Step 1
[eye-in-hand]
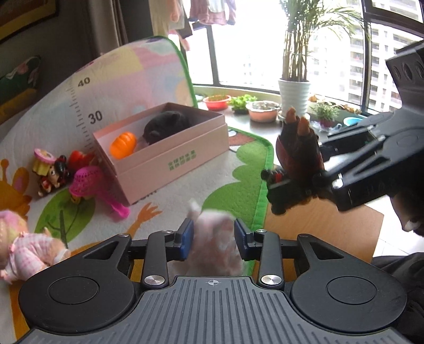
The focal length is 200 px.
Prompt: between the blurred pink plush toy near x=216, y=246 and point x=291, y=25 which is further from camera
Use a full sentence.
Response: For the blurred pink plush toy near x=216, y=246 versus point x=291, y=25, the deeper object is point x=291, y=25.

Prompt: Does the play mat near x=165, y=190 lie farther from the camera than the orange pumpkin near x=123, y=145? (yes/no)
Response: No

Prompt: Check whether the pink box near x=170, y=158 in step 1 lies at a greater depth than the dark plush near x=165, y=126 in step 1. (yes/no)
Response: No

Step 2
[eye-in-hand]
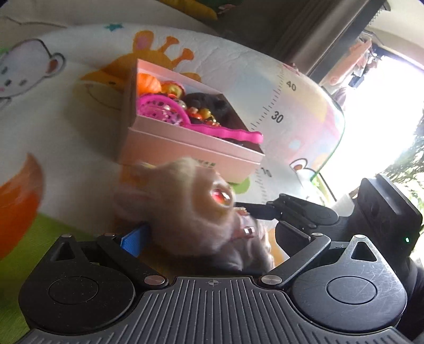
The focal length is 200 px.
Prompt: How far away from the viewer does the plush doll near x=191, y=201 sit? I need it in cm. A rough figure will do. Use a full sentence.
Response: Along the camera's viewing axis, the plush doll near x=191, y=201 is 12 cm out.

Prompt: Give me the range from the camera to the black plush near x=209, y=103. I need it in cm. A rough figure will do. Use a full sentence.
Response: From where the picture was taken, the black plush near x=209, y=103 is about 33 cm away.

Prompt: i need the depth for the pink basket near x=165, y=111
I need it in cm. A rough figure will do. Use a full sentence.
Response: Looking through the camera, the pink basket near x=165, y=111 is about 21 cm away.

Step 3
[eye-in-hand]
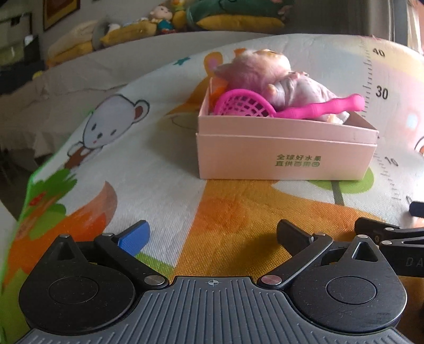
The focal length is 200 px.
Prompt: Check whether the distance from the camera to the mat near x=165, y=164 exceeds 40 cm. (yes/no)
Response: No

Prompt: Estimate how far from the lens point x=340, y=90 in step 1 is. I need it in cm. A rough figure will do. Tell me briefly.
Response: Point x=340, y=90 in step 1 sits 154 cm from the camera.

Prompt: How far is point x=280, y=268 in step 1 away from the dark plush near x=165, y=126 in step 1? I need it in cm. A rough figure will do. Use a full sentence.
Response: From point x=280, y=268 in step 1 to the dark plush near x=165, y=126 in step 1 it is 33 cm.

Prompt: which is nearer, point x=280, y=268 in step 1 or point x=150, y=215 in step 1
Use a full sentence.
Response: From the camera's viewpoint, the closer of point x=280, y=268 in step 1 and point x=150, y=215 in step 1 is point x=280, y=268 in step 1.

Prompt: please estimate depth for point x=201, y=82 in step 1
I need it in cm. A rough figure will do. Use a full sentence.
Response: Judging by eye, point x=201, y=82 in step 1 is 286 cm from the camera.

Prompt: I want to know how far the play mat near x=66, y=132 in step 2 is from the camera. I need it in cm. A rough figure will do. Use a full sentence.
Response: The play mat near x=66, y=132 in step 2 sits 19 cm from the camera.

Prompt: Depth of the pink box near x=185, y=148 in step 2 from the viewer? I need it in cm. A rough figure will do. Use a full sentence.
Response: Measured from the camera, the pink box near x=185, y=148 in step 2 is 23 cm away.

